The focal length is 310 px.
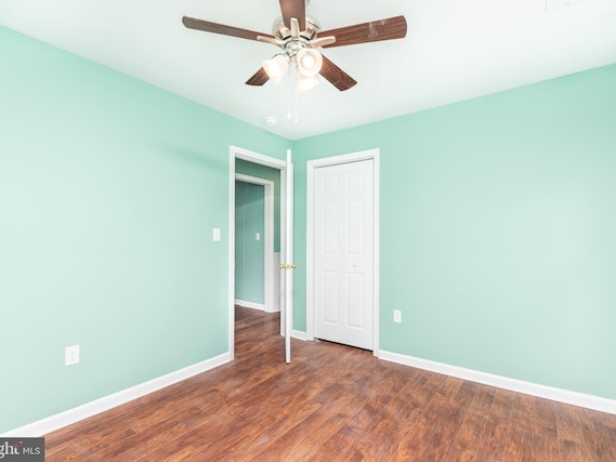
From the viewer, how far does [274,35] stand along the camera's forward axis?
1.55 meters

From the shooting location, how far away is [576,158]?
86.5 inches

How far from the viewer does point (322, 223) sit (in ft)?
11.8

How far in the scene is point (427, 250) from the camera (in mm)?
2856

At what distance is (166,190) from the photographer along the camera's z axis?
2571mm

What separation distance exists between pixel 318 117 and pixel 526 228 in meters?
2.07

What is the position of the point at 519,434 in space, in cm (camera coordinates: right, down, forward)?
(130, 125, 188)

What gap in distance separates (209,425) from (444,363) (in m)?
1.99

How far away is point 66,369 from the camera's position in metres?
2.03

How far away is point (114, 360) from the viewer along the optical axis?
2.25 m

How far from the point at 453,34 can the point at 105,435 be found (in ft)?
10.3

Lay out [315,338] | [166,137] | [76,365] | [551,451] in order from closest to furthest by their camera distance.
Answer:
[551,451], [76,365], [166,137], [315,338]

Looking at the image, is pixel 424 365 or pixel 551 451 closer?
pixel 551 451

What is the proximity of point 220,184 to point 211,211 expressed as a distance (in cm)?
28

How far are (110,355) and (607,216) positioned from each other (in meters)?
3.59

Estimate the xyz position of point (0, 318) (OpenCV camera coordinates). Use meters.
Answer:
(-1.72, 0.49, 1.80)

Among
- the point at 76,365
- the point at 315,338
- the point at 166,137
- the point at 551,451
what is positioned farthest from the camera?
the point at 315,338

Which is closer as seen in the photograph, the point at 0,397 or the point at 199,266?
the point at 0,397

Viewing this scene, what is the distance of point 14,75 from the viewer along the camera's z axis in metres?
1.86

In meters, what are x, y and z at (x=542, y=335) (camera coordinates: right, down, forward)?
(1.78, 0.79, 2.31)

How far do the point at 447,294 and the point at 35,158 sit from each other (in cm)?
316

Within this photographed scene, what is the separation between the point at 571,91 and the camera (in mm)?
2214
